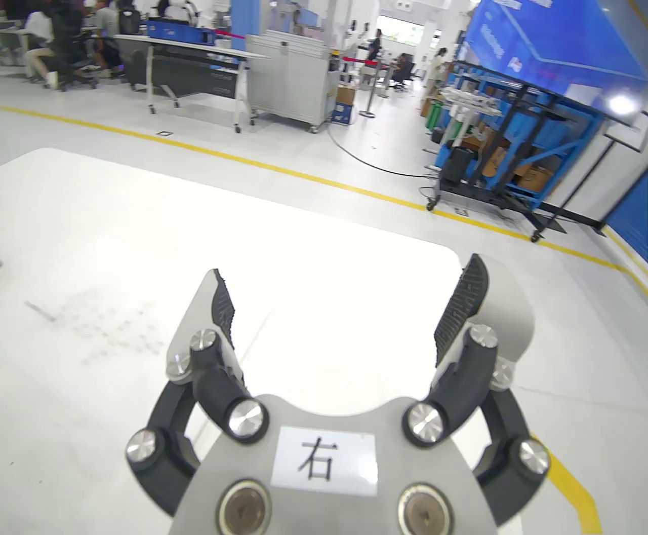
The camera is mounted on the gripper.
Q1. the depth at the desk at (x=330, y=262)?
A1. 42cm

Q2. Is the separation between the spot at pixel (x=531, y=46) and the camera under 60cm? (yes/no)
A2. No

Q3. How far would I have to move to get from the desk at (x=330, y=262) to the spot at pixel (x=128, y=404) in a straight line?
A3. 32cm

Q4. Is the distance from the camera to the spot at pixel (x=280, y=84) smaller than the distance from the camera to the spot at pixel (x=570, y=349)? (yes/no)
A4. No

